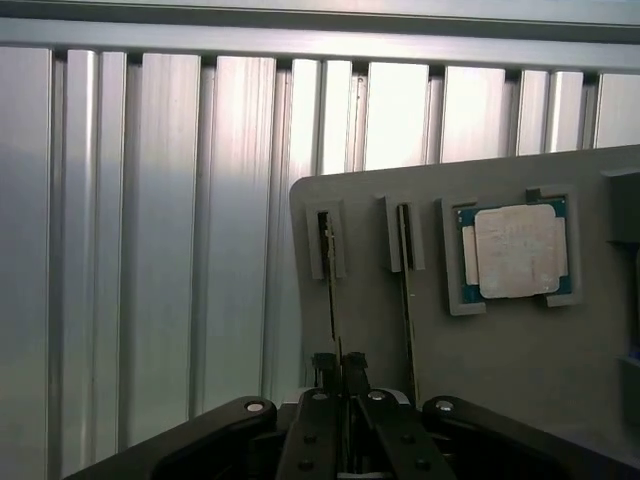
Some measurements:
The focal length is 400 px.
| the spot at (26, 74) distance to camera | 8.2 inches |
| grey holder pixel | (520, 370) |
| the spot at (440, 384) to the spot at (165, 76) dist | 8.6 inches |
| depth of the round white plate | not visible |
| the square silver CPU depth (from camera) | 7.3 inches |
